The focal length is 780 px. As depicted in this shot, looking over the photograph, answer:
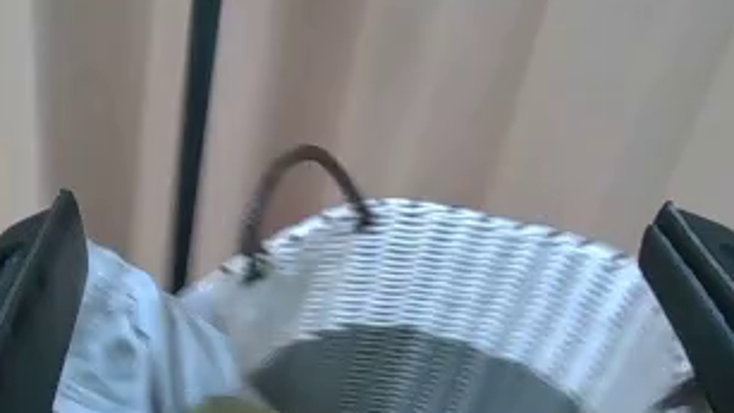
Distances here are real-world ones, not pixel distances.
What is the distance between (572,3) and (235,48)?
12.50 inches

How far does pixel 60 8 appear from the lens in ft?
2.401

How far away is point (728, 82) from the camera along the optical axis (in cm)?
74.4

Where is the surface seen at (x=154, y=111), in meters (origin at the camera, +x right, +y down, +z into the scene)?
(-0.225, -0.100, 0.818)

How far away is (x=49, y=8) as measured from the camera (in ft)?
2.392

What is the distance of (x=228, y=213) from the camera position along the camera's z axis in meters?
0.876

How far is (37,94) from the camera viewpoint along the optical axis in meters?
0.775

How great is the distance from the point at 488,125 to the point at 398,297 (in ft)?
0.626

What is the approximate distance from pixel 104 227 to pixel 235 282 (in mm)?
402

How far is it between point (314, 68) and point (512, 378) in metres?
0.384

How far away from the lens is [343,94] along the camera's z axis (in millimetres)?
786

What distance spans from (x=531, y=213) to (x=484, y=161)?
8.1 centimetres

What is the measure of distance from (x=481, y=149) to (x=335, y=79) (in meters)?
0.161

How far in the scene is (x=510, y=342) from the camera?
2.673 ft

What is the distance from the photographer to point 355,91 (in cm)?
78.2

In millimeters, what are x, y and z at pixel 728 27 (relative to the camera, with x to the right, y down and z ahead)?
(319, -157, 719)

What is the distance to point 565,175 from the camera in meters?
0.803

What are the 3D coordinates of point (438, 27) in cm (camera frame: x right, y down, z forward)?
(6.5, -16.3, 73.2)
